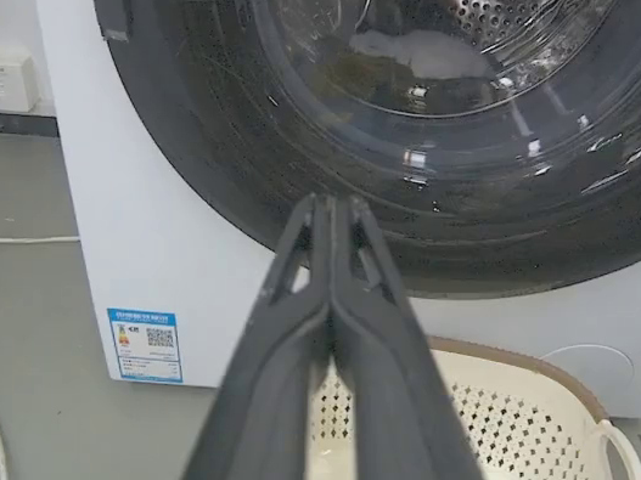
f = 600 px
Q: What is the depth value of the white washing machine @ (147,264)?
Options: 0.564 m | 1.125 m
A: 0.564 m
Q: How far from pixel (522,220) is the white washing machine @ (147,264)?
Options: 0.688 m | 0.164 m | 0.080 m | 0.336 m
A: 0.336 m
Q: Tell me the distance from the camera to pixel (522,220).
Options: 0.276 m | 0.466 m | 0.787 m
A: 0.466 m
Q: How far into the scene is pixel (10,85), counting from the camera?
Options: 1.053 m | 0.118 m | 0.244 m | 0.507 m
A: 1.053 m
Q: What is the Euclidean distance between pixel (11,401) and pixel (482,20)?
Options: 0.341 m | 1.176 m | 0.633 m | 0.183 m
A: 0.633 m
Q: Checking: how far is pixel (11,401) from my camera right now?
Options: 3.402 m | 0.688 m | 1.997 m | 1.172 m
A: 0.688 m
